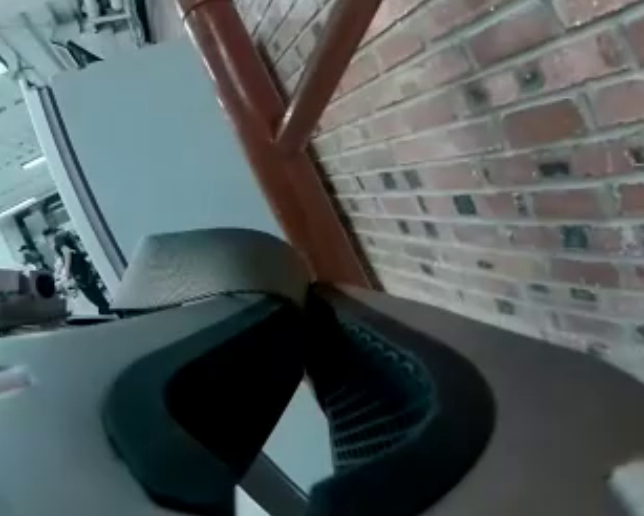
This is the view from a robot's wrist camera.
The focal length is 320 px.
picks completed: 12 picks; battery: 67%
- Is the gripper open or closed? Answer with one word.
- Closed
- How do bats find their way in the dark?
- Many bats make high-pitched sounds and listen for the echoes.
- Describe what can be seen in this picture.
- A tilted view shows a brick wall on the right, a large plain panel on the left, and part of a busy indoor space in the background.
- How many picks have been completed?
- 12 picks
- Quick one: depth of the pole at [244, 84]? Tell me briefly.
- Somewhere near 13.9 cm.
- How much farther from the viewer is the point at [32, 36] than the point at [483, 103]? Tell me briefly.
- Something like 123.7 cm.
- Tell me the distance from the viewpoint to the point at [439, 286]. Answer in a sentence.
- The depth is 74.8 cm.
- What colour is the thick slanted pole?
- Reddish-orange
